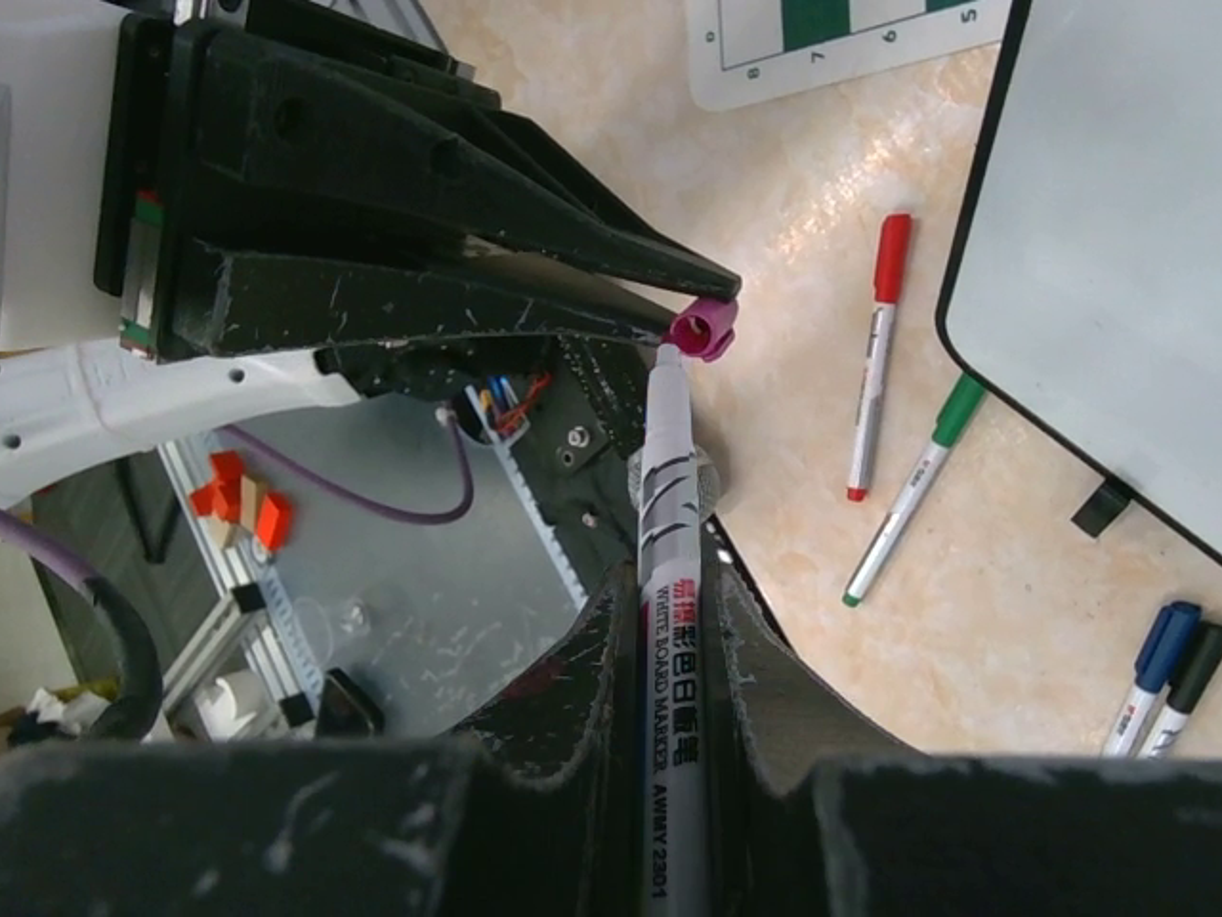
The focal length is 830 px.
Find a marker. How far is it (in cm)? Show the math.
Location: (894, 228)
Opposite edges: (853, 499), (898, 214)
Apparent size = sqrt((898 - 853)^2 + (499 - 214)^2) = 289 px
Physical size ≈ 13.9 cm
Distance from the camera = focal length * physical size / apparent size = 830 * 13.9 / 289 = 39.9 cm
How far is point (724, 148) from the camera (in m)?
0.443
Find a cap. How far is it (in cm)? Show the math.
Location: (1209, 644)
Opposite edges: (1173, 707), (1220, 624)
Apparent size = sqrt((1220 - 1173)^2 + (707 - 624)^2) = 95 px
Physical size ≈ 4.1 cm
Distance from the camera = focal length * physical size / apparent size = 830 * 4.1 / 95 = 35.8 cm
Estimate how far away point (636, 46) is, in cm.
46.5
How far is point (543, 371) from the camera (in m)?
0.529
